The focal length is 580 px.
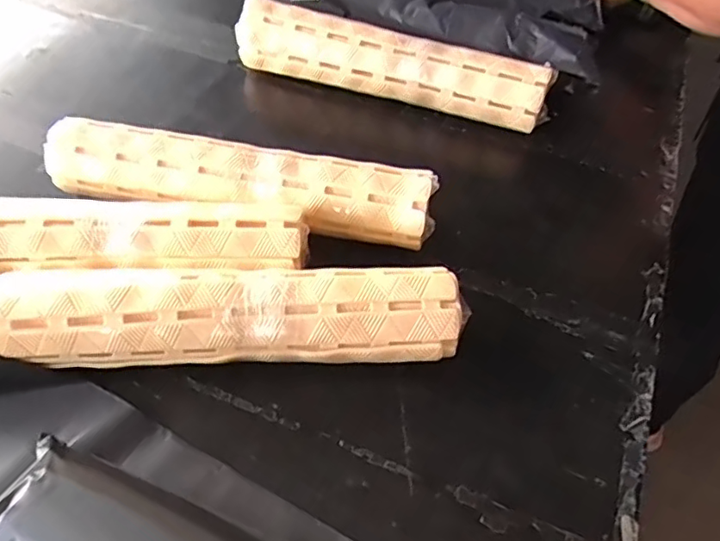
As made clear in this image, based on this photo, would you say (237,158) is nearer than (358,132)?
Yes

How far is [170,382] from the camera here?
0.518 m

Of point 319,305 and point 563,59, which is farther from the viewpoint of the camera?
point 563,59

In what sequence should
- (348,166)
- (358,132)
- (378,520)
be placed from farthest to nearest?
1. (358,132)
2. (348,166)
3. (378,520)

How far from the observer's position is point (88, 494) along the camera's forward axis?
39.7 cm

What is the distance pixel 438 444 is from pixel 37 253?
0.398 metres

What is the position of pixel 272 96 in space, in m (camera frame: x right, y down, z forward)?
(-0.120, -0.238, 0.793)

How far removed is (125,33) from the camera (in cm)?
83.3

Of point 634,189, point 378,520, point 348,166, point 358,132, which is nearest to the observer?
point 378,520

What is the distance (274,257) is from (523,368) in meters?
0.249

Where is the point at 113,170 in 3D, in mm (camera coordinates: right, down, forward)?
(-254, -103, 594)

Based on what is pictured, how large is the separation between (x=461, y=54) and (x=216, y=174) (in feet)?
1.083

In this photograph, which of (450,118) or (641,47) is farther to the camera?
(641,47)

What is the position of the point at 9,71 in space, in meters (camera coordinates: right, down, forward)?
(-0.471, -0.267, 0.776)

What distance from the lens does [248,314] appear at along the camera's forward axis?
479 mm

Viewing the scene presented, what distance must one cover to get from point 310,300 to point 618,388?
29.4 centimetres

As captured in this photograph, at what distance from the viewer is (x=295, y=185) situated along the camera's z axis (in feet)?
1.891

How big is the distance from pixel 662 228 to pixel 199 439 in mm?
527

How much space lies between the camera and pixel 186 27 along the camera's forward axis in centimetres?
84.4

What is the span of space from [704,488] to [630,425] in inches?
37.16

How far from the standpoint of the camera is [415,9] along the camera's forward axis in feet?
2.489

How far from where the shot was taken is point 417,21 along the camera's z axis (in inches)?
30.11

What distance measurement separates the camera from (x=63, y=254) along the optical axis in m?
0.528
